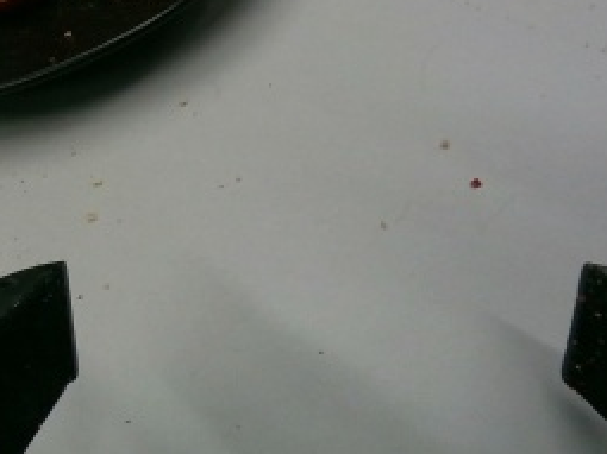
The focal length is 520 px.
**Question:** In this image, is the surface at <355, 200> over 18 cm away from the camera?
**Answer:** No.

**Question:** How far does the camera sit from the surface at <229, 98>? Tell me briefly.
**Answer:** 16.9 cm, roughly.

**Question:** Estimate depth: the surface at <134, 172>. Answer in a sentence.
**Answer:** That's 15.6 cm.

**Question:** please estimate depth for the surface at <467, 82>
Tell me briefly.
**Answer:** 15.6 cm, roughly.

